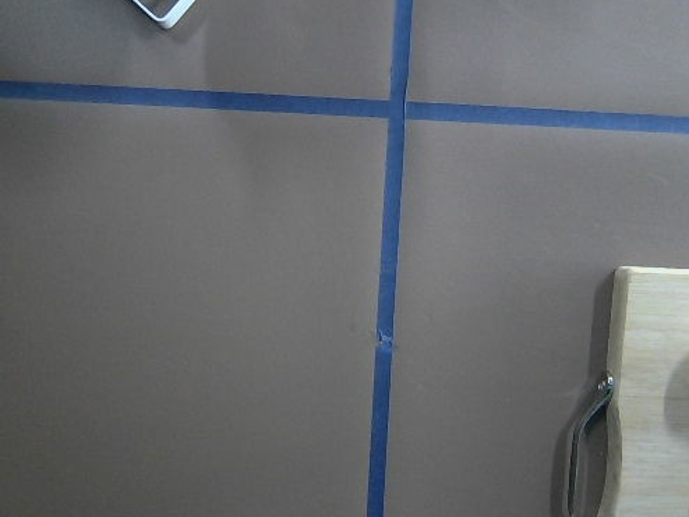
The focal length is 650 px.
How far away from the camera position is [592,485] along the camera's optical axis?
374 mm

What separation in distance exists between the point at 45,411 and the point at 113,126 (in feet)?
0.541

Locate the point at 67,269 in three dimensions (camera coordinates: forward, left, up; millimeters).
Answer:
(359, 154, -6)

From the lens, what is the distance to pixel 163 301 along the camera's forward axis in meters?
0.362

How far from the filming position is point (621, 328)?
1.178 ft

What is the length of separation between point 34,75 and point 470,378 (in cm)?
29.5

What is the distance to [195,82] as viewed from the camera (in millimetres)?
358

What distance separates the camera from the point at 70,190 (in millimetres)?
358

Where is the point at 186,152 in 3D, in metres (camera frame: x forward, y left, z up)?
(0.359, 0.087, 0.059)

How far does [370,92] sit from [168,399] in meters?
0.206

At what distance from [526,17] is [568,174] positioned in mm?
90

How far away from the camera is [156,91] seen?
357 millimetres

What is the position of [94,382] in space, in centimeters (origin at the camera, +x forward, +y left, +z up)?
(36.2, 14.1, -7.0)

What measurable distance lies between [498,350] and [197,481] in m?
0.188

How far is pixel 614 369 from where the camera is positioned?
362 mm

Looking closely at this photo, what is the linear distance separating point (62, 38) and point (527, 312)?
0.299m

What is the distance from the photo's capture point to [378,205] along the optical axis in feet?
1.196

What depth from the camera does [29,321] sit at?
359 millimetres
